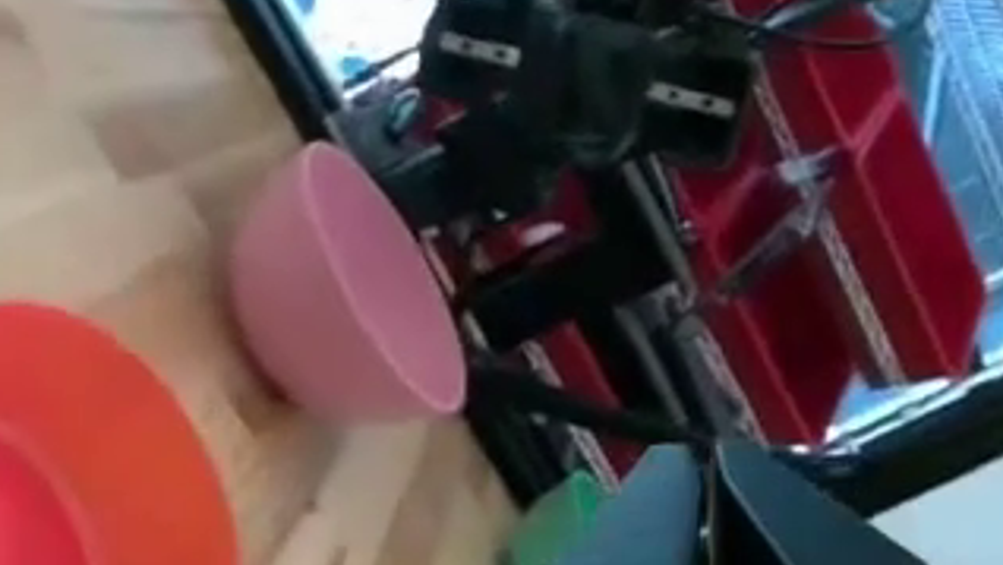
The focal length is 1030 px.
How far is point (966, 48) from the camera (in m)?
2.995
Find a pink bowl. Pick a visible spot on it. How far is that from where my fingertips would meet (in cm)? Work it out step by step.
Where the fingertips would meet: pixel (674, 496), depth ≈ 11.0 cm
Pink bowl: pixel (342, 317), depth ≈ 46.4 cm
Forward = object depth − fingertip depth = 46.4 − 11.0 = 35.4 cm
Right of the fingertips ≈ -11.8 cm
Down from the fingertips ≈ -1.9 cm
Distance = √(forward² + right² + down²) = √(35.4² + (-11.8)² + (-1.9)²) = 37.4 cm
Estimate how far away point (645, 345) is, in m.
1.235
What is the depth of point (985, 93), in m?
3.010
